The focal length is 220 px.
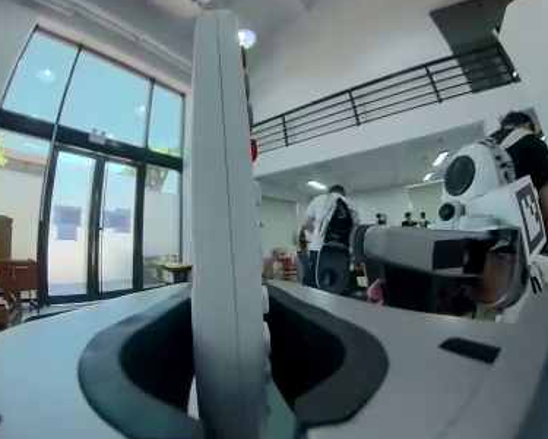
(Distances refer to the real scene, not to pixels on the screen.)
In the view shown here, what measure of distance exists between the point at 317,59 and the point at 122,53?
4.333 metres

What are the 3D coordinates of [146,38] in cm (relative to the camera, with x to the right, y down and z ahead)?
(-237.6, -351.1, 292.4)

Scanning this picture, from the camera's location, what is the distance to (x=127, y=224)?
11.338 ft

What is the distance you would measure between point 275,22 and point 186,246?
5.950 m

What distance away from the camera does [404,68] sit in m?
3.517

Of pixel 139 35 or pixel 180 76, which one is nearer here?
pixel 139 35

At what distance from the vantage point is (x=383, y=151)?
404.8cm

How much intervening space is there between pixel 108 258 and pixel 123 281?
1.696 feet

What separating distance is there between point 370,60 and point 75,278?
675.2cm

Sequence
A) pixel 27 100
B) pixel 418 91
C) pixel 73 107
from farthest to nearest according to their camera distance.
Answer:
pixel 418 91 → pixel 73 107 → pixel 27 100

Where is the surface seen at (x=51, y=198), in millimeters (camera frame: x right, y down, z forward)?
(-3284, -148, 2301)

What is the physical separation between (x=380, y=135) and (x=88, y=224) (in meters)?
5.307

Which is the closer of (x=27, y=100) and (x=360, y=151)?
(x=27, y=100)

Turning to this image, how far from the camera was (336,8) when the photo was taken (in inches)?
154.35

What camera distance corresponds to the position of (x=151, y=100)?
12.564ft

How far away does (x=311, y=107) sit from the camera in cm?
447.0

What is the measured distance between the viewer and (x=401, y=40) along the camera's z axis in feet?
11.335

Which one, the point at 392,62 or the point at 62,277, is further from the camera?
the point at 392,62

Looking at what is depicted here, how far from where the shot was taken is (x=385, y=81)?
368.2 centimetres

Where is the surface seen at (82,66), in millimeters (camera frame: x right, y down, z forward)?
(-3456, -2726, 2449)

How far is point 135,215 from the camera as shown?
3.578 metres

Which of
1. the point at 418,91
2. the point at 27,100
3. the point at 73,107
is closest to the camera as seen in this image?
the point at 27,100

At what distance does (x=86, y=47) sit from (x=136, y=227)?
3.744m
